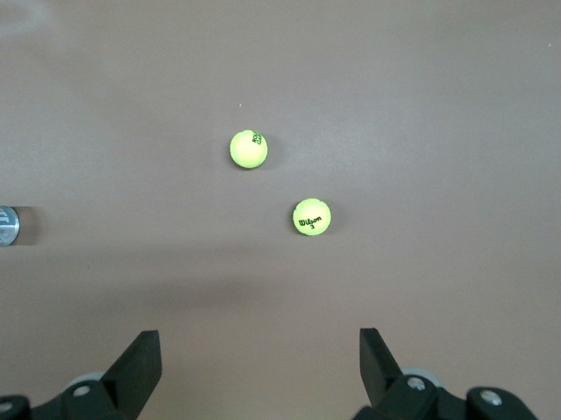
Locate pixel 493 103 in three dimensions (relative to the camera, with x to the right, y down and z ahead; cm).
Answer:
(40.7, -20.8, 64.7)

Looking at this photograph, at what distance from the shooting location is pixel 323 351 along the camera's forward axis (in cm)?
68.1

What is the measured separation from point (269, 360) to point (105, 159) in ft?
1.669

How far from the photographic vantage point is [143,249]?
0.660 metres

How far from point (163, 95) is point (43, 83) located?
0.228 metres

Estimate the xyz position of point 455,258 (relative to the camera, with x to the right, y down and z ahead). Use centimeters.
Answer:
(34.3, 9.4, 66.9)

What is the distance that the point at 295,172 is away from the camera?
2.144 ft

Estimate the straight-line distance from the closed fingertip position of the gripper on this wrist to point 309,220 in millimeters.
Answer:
442

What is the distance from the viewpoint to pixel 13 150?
2.110 ft

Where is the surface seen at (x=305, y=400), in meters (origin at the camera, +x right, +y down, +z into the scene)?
(0.047, 0.387, 0.689)

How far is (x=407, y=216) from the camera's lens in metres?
0.662

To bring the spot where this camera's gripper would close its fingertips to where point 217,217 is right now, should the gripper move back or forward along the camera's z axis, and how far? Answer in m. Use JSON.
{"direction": "forward", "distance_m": 0.494}

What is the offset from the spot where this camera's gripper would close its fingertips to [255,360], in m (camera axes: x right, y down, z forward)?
(-0.044, 0.240, 0.517)

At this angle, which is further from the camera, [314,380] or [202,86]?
[314,380]

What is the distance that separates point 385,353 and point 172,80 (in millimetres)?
643

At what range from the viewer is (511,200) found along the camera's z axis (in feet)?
2.171

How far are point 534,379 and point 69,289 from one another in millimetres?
957

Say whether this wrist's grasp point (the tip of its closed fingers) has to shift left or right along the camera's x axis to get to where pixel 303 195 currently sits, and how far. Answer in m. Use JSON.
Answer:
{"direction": "right", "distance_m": 0.052}

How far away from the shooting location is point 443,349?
2.243 ft

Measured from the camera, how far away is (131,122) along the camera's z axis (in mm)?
642

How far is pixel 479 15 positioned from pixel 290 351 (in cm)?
74.5

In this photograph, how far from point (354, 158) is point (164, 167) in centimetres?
36.5

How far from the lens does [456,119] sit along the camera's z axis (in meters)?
0.649
